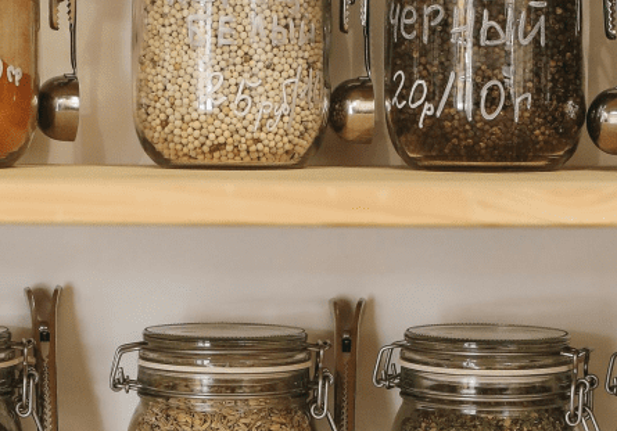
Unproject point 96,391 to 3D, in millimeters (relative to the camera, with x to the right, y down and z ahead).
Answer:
(-173, 144, 1067)

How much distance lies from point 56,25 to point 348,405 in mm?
378

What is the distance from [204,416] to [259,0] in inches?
11.7

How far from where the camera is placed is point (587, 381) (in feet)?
3.27

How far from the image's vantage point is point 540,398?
0.97 meters

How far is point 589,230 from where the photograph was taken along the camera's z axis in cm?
110

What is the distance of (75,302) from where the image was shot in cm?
106

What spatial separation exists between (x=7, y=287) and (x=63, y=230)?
0.21ft

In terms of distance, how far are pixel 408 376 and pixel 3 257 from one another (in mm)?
338

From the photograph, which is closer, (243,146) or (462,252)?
(243,146)

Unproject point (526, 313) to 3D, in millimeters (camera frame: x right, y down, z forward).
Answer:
(178, 81, 1095)

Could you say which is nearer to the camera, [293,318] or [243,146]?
[243,146]

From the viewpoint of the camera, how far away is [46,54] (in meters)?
1.05

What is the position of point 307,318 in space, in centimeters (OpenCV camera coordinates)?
(0, 8, 108)

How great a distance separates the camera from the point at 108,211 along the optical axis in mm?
793

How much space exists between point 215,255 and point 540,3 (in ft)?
1.09

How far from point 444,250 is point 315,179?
255 mm

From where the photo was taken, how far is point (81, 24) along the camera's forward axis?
1052mm

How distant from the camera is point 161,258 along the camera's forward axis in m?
1.07

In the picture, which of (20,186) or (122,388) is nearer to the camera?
(20,186)

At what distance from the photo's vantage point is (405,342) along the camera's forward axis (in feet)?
3.28
